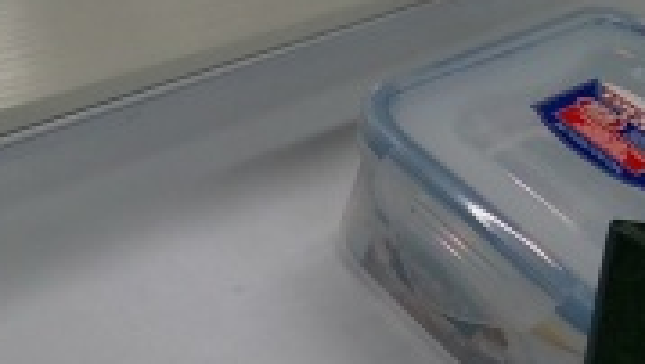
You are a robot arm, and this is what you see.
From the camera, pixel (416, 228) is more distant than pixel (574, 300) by 2.8 centimeters.
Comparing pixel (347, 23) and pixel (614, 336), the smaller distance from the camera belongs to pixel (614, 336).
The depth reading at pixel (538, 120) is 20.9 centimeters.
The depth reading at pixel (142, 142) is 24.7 centimeters.
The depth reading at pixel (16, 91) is 23.0 centimeters.
